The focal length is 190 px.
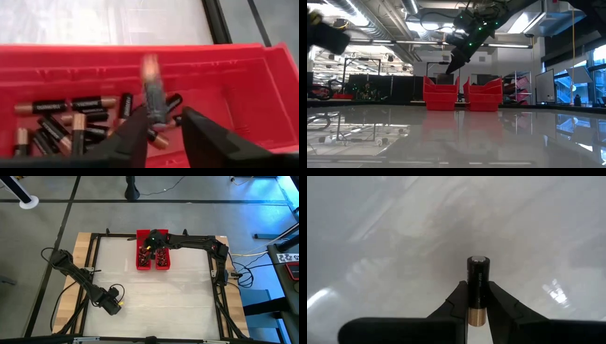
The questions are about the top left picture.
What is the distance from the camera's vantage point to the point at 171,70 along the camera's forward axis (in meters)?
0.202

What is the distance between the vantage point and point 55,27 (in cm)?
25.1

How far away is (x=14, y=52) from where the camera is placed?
0.131 meters

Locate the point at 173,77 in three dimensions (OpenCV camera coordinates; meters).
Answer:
(0.027, -0.007, 0.219)

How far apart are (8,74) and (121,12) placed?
0.605ft

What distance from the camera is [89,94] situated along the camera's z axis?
215 mm

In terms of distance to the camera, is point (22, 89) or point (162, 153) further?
point (162, 153)

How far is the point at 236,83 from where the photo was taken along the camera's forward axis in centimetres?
26.7

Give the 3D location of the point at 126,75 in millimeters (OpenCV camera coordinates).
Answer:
(-23, -8, 193)

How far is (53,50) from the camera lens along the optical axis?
5.42 inches

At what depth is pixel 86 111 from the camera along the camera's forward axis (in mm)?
213

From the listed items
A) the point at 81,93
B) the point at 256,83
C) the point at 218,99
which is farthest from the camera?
the point at 218,99

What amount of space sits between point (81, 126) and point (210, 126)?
15.0 cm

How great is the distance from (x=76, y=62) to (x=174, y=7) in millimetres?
226

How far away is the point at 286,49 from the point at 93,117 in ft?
0.732

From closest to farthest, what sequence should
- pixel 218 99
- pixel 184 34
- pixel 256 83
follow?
pixel 256 83 → pixel 218 99 → pixel 184 34

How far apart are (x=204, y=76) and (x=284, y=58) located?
3.39 inches

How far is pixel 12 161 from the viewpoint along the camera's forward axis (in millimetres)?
34

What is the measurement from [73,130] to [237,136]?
16.5 centimetres

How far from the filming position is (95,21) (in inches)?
10.68

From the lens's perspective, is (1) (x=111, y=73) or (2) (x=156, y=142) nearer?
(1) (x=111, y=73)

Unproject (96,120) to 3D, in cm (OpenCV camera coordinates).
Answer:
(-6.0, 4.0, 21.5)

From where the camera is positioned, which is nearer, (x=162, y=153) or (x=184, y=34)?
(x=162, y=153)
